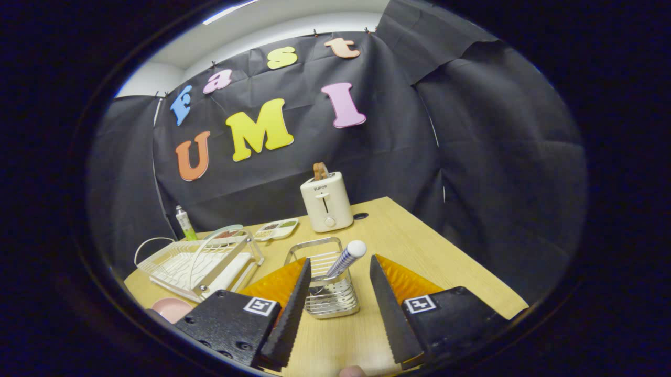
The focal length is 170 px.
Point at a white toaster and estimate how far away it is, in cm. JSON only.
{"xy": [325, 194], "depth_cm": 42.9}
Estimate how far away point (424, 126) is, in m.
0.700
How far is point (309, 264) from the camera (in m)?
0.134
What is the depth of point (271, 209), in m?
0.746
